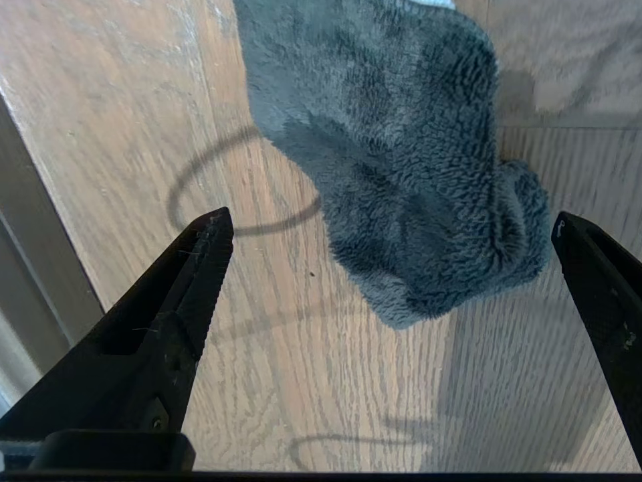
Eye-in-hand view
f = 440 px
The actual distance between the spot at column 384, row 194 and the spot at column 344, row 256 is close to 3 centimeters.
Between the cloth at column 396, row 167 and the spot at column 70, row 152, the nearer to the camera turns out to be the cloth at column 396, row 167.
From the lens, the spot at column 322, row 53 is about 14 centimeters away.
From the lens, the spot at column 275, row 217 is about 25 centimeters away.
